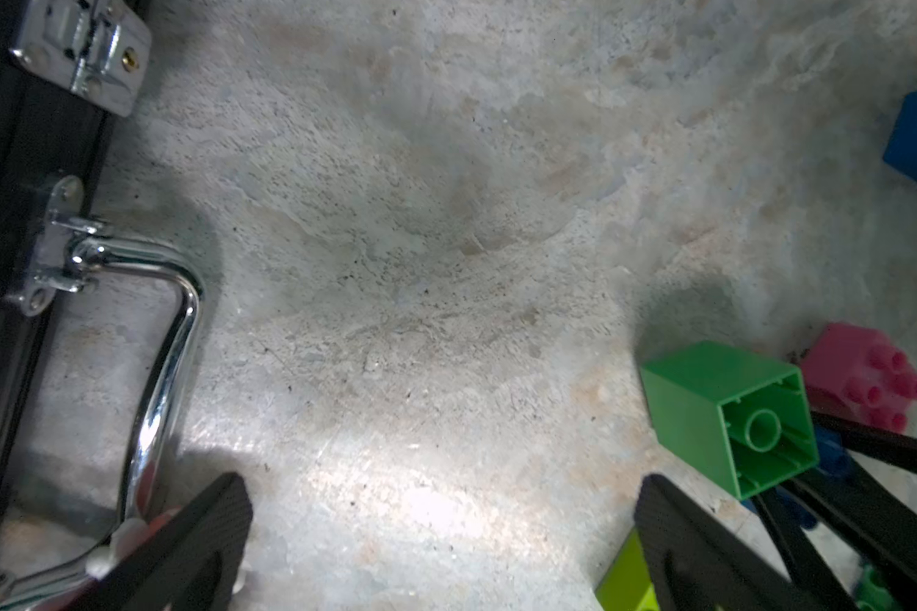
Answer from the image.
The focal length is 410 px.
What distance lies between the pink brick seen at (862, 381) and the tips of the gripper in cm? Number only. 18.2
How far left or right should I steer the arm to line up with the green lego brick seen at (728, 402) in cm? 9.0 to the right
Estimate how much forward motion is left before the fingertips draw level with the green lego brick seen at (728, 402). (in cm) Number only. 3.3
